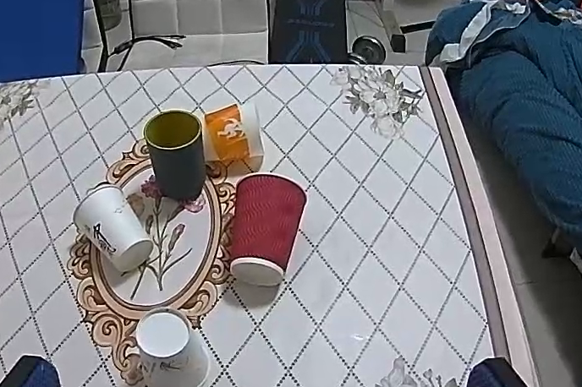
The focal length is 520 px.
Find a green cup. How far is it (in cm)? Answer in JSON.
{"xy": [172, 135], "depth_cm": 64.7}
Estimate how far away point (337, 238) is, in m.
0.646
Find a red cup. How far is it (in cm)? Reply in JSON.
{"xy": [271, 204], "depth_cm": 58.6}
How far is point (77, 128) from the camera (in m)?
0.780
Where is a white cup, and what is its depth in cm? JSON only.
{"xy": [107, 219], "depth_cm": 59.2}
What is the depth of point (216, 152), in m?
0.687
